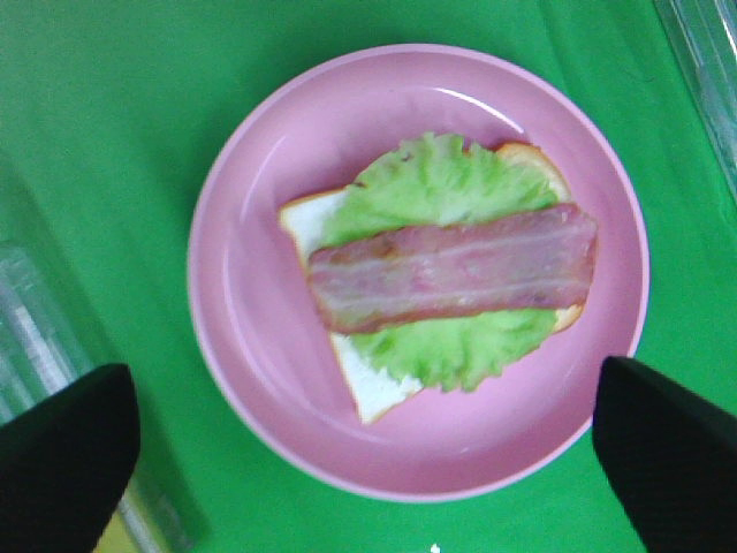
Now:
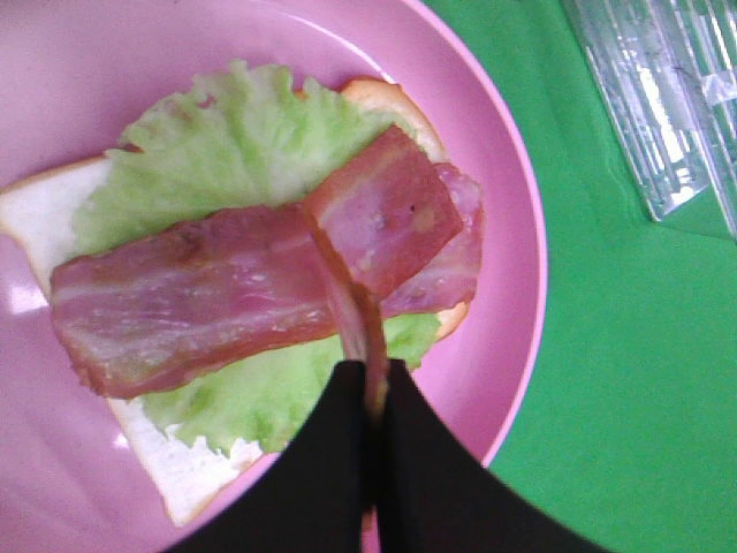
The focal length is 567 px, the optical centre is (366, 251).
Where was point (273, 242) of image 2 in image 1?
[440, 249]
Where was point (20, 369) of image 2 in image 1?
[280, 314]
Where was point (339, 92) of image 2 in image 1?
[494, 151]
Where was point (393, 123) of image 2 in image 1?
[531, 174]
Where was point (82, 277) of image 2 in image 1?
[326, 258]
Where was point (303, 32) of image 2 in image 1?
[472, 110]
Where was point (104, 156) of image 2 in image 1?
[344, 188]
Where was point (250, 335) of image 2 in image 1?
[420, 308]
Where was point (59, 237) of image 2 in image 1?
[314, 235]
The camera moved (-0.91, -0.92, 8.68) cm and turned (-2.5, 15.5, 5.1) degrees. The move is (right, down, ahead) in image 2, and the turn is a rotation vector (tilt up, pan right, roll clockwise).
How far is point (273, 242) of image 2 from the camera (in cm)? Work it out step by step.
In image 1: (440, 249)
Lens distortion: small
Without the rotation = (440, 249) rotated by (2.5, -15.5, -5.1) degrees = (284, 224)
Parallax in y = 224 − 242 = -18 px
Pixels from centre = 224 − 251 = -27 px
Depth = (focal length × move down − pixels from centre × move ahead) ÷ parallax = (567 × (-0.92) − (-27) × 8.68) ÷ (-18) = (-521.64 − (-234.36)) ÷ (-18) = -287.28 ÷ (-18) = 16.0 cm
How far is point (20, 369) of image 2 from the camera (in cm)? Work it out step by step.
In image 1: (280, 314)
Lens distortion: small
Without the rotation = (280, 314) rotated by (2.5, -15.5, -5.1) degrees = (119, 308)
Parallax in x = 119 − 20 = 99 px
Pixels from centre = 119 − 366 = -247 px
Depth = (focal length × move right − pixels from centre × move ahead) ÷ parallax = (567 × (-0.91) − (-247) × 8.68) ÷ 99 = (-515.97 − (-2143.96)) ÷ 99 = 1627.99 ÷ 99 = 16.4 cm
